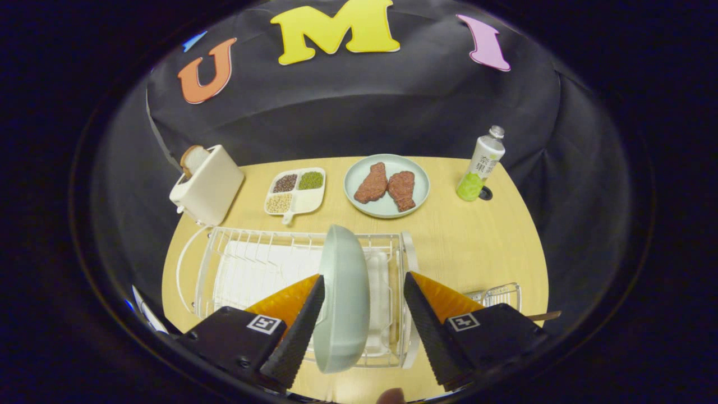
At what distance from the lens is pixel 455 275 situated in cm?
30.0

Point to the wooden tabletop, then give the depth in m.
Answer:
[477,247], 0.332 m

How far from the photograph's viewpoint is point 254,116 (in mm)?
462

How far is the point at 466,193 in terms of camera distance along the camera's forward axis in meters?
0.388

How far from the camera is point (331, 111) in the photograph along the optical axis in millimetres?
492

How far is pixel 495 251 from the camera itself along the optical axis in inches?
12.53

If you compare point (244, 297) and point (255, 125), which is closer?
point (244, 297)

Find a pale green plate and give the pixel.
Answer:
[343,300]

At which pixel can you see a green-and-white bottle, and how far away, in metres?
(481, 165), 0.304 metres

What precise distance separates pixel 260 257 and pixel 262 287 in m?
0.079

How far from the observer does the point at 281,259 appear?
33.9 centimetres

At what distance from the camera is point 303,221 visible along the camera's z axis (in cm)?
41.1

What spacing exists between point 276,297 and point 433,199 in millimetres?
411

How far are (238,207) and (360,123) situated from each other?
495 millimetres

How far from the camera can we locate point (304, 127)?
0.537 meters

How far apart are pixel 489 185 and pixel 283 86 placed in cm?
71.6

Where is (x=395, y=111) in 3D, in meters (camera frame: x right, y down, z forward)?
(0.101, -0.344, 0.497)

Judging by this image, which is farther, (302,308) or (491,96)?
(491,96)

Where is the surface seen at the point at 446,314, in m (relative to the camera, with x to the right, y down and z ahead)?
(0.046, 0.070, 0.075)

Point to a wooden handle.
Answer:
(544, 316)

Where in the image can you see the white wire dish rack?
(247, 264)

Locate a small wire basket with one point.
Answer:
[499, 294]

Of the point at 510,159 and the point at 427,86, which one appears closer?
the point at 427,86
